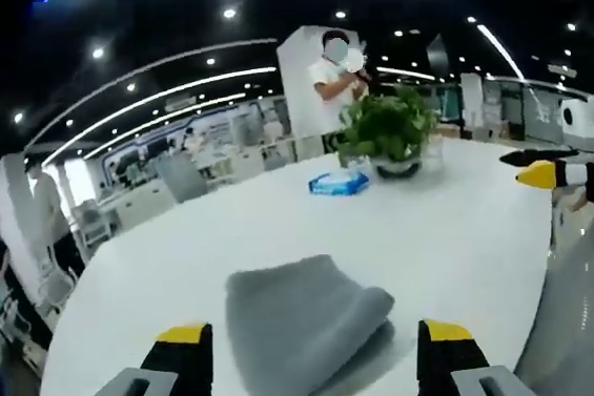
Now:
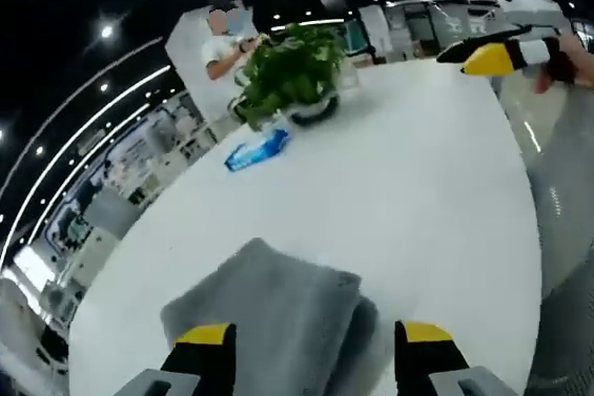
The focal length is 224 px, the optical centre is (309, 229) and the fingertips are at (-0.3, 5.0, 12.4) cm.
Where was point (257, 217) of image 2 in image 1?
[325, 238]
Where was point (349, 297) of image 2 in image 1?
[384, 310]
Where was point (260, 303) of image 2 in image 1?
[317, 297]
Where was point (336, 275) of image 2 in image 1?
[380, 292]
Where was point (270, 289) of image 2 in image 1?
[326, 291]
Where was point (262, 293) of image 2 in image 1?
[318, 292]
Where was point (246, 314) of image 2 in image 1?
[300, 303]
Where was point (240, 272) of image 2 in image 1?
[307, 272]
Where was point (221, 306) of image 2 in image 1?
[285, 291]
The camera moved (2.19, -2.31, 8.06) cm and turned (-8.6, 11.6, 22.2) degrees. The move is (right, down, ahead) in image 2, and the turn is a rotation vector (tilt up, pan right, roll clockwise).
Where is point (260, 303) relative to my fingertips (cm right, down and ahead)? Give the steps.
Same point in image 1: (317, 297)
Lens distortion: small
With the camera's turn undone = (317, 297) rotated by (8.6, -11.6, -22.2) degrees = (291, 263)
Parallax in y = 263 − 303 = -40 px
Pixels from centre = 263 − 229 = 34 px
Depth = (focal length × move down − pixels from centre × move ahead) / parallax = (224 × (-2.31) − 34 × 8.06) / (-40) = (-517.44 − 274.04) / (-40) = -791.48 / (-40) = 19.8 cm
Right of the camera ≈ -4.7 cm
Down from the camera ≈ 6.9 cm
From the fingertips = (right, down, depth) − fingertips = (-4.7, 6.9, 19.8) − (-0.3, 5.0, 12.4) = (-4.4, 1.9, 7.4) cm
Between the fingers? no
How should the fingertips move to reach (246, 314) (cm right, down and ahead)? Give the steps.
Same point in image 1: (300, 303)
Lens distortion: too large to triangulate
Depth by eye ≈ 18.5 cm
Right of the camera ≈ -5.7 cm
Down from the camera ≈ 7.6 cm
From the fingertips = (right, down, depth) − fingertips = (-5.7, 7.6, 18.5) − (-0.3, 5.0, 12.4) = (-5.4, 2.6, 6.1) cm
Between the fingers? no
